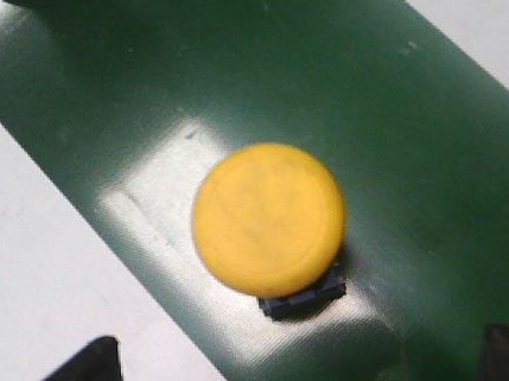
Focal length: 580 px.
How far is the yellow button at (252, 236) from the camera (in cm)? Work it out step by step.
Physical size: about 4.0 cm
Edge pixels: (214, 275), (323, 165)
Size in the image = sqrt((323 - 214)^2 + (275 - 165)^2) = 155 px
Depth = focal length * physical size / size in the image = 580 * 4.0 / 155 = 15.0 cm
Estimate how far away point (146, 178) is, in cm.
22.6
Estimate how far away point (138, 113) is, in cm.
23.2
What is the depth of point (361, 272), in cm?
21.1
